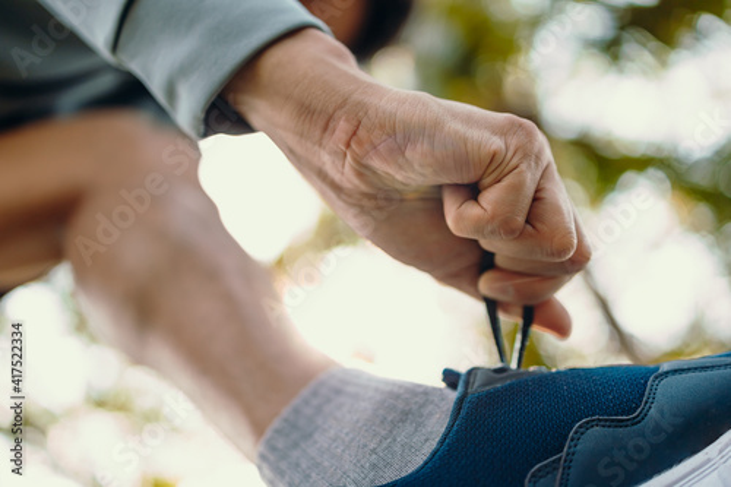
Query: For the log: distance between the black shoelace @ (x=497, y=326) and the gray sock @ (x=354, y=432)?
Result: around 3.7 in
